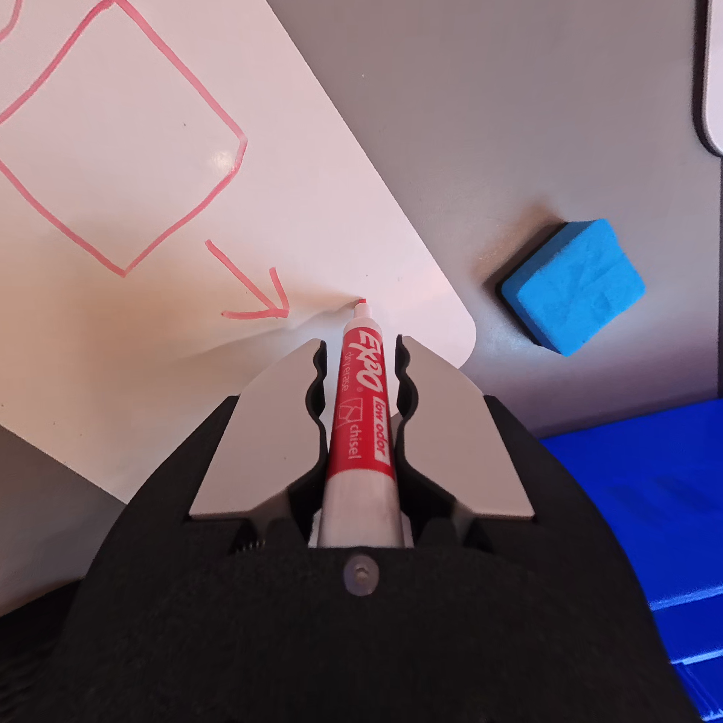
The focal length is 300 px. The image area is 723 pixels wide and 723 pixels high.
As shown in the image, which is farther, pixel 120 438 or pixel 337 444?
pixel 120 438

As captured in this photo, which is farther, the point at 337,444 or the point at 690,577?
the point at 690,577

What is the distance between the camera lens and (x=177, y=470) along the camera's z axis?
7.1 centimetres

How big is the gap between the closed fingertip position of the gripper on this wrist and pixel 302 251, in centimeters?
5.3

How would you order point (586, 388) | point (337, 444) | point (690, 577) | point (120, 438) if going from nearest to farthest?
point (337, 444)
point (690, 577)
point (120, 438)
point (586, 388)

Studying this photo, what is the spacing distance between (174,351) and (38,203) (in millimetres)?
79

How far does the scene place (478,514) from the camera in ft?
0.204

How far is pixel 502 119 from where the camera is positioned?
0.135 meters

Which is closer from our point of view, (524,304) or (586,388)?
(524,304)

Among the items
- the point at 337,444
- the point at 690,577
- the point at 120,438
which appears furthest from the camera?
the point at 120,438

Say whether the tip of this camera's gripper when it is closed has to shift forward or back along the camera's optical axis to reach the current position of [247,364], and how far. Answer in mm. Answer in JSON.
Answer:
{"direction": "forward", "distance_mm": 19}

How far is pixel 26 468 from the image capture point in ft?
0.567

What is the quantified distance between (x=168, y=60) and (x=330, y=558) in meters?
0.176

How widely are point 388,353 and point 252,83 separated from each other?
0.428ft

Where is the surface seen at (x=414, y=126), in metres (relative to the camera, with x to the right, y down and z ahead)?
(0.023, -0.103, 0.133)

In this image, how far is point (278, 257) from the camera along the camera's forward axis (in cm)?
14.6

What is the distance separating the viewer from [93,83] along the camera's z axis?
0.116 metres

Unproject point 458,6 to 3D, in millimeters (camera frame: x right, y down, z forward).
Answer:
(38, -140, 120)

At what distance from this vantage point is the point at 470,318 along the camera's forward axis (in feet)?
0.545

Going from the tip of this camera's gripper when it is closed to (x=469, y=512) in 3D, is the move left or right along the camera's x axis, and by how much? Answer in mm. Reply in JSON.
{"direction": "right", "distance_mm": 22}

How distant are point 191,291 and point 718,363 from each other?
0.318 metres

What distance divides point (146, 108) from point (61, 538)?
249mm

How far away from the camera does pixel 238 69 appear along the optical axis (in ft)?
0.392

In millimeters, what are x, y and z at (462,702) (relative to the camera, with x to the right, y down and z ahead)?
(13, 42, 38)

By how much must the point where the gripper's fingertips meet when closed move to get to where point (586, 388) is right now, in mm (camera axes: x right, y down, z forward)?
(142, 25, 48)

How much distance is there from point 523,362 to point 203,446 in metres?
0.173

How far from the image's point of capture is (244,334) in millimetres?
157
